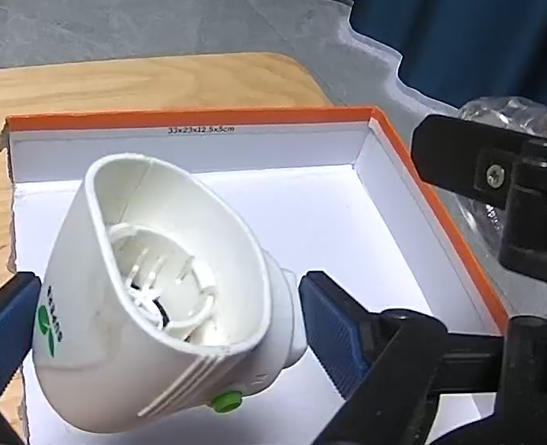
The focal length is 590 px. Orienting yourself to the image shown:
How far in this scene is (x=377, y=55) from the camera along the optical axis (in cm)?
127.7

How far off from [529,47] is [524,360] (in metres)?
1.036

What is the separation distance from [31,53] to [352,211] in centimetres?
85.0

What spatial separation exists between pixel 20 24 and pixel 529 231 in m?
1.160

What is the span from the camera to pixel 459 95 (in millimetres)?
1136

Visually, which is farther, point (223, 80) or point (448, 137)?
point (223, 80)

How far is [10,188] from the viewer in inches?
12.05

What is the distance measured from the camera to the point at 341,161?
1.236 feet

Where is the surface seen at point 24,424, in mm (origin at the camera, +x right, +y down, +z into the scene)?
(-102, 89, 226)

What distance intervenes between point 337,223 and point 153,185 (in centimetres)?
21.7

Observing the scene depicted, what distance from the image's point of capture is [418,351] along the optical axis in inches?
3.56

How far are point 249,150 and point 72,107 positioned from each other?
0.122 metres

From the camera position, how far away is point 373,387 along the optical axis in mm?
81

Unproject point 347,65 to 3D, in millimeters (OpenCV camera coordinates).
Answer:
(163, -326, 1213)

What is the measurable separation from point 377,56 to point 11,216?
1116mm

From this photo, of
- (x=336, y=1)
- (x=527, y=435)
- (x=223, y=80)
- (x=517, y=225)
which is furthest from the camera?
(x=336, y=1)

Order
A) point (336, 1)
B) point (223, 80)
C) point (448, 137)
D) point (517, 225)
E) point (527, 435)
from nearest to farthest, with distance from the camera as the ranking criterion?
point (527, 435)
point (517, 225)
point (448, 137)
point (223, 80)
point (336, 1)

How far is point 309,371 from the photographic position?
0.907 feet

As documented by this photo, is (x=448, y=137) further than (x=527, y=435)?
Yes

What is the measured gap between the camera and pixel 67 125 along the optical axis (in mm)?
291

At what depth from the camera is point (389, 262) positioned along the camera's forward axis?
0.339 metres

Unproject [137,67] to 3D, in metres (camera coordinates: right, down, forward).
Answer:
(-0.098, -0.112, 0.409)
